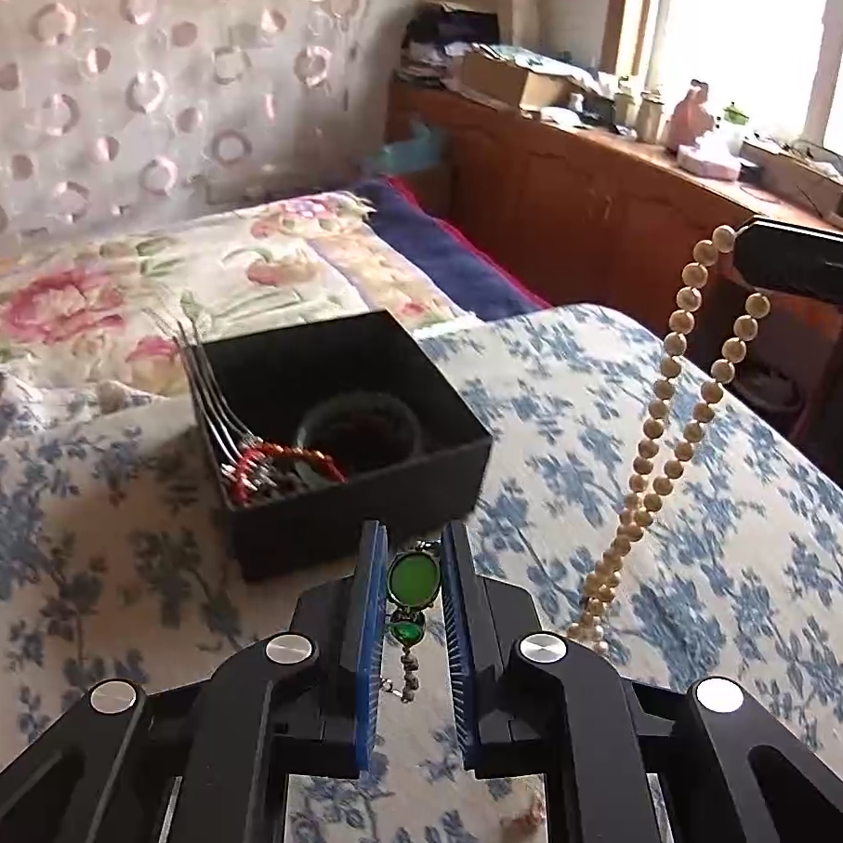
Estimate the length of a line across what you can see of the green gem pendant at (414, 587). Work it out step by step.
Actual span ≈ 1.3 cm
Edges: (414, 549), (414, 609)
Span in pixels = 609 - 549 = 60 px
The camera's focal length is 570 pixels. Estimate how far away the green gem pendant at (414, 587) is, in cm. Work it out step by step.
Depth = focal length × actual span / span in pixels = 570 × 1.3 / 60 = 12.3 cm
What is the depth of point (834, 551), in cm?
29.4
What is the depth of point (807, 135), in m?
1.28
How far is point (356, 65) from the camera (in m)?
1.94
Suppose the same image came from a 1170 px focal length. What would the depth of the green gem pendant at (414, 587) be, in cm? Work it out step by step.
Depth = focal length × actual span / span in pixels = 1170 × 1.3 / 60 = 25.4 cm
